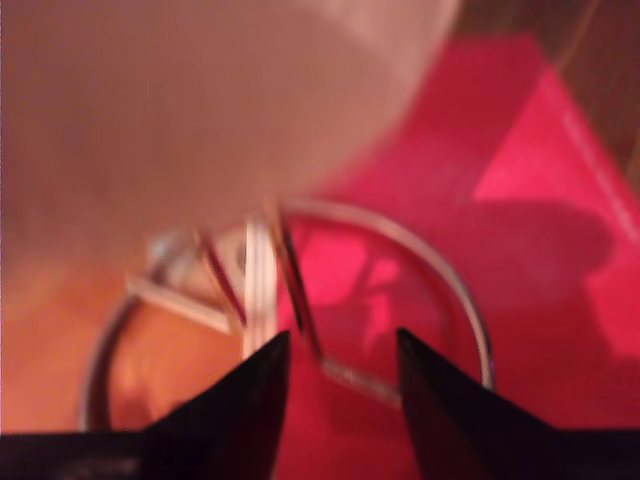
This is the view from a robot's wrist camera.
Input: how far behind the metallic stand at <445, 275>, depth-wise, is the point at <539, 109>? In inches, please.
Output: ~2.4 inches
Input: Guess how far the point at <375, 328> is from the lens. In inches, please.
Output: ~6.7 inches
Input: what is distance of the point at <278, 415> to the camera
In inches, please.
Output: ~4.5 inches
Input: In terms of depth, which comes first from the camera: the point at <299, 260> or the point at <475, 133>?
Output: the point at <299, 260>
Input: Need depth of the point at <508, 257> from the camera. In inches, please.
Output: ~7.3 inches
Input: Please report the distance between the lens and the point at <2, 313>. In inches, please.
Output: ~7.0 inches
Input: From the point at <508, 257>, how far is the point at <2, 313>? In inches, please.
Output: ~8.0 inches
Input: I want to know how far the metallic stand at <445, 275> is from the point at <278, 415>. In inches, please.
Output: ~3.7 inches
